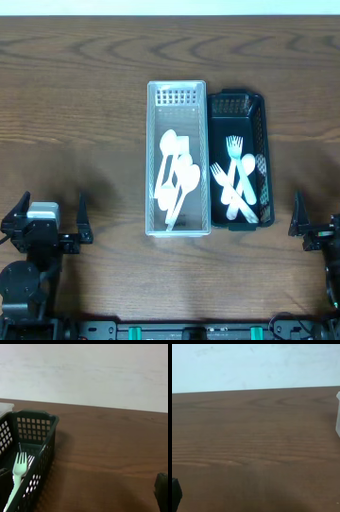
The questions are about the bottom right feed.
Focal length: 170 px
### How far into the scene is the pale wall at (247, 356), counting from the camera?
approx. 53.5 cm

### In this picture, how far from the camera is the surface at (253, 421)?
approx. 44.8 cm

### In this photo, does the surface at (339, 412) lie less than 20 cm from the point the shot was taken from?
no

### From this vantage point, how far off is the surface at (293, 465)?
approx. 32.0 cm

